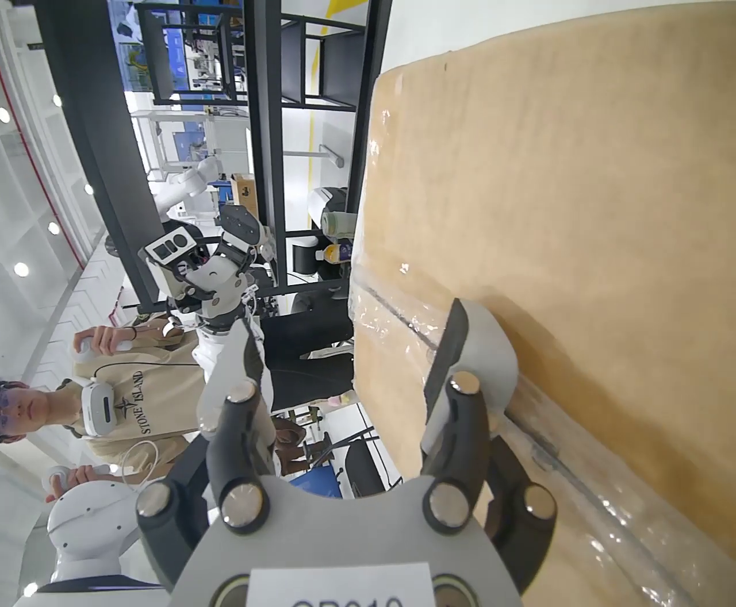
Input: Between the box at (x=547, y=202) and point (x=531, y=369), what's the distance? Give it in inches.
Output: about 2.2 inches
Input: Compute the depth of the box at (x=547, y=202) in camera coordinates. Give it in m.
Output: about 0.082 metres
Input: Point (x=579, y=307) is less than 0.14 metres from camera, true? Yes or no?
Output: yes
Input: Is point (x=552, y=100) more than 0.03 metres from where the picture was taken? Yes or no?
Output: yes
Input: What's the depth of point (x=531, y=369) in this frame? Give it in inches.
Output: about 3.8 inches
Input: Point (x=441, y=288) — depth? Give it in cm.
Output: about 12.9 centimetres
